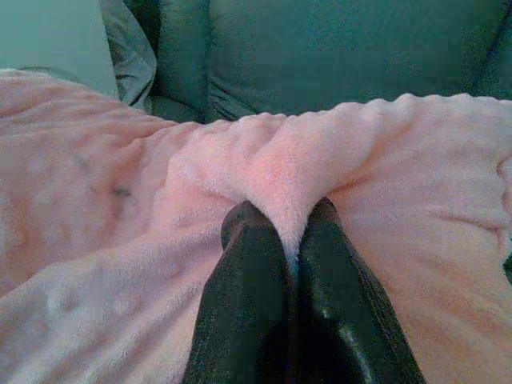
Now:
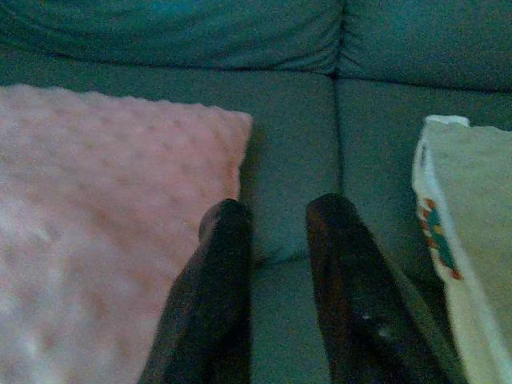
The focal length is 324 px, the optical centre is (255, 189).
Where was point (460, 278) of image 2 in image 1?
out of view
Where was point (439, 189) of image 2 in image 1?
out of view
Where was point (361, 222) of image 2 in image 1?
on the gripper
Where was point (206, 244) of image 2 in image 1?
on the gripper
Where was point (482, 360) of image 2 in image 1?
out of view
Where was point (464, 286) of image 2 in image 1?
out of view
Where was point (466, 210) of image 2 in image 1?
out of view
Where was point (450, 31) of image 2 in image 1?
out of view
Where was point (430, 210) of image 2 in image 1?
out of view
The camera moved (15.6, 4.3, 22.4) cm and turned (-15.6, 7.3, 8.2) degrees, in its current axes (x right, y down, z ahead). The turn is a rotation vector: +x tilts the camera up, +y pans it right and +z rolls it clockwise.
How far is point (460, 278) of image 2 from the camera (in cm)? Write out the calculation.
Match in image 1: out of view, so can't triangulate
Depth by eye ≈ 19.1 cm
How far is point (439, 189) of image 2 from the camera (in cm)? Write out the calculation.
Match in image 1: out of view, so can't triangulate
Depth by eye ≈ 22.2 cm
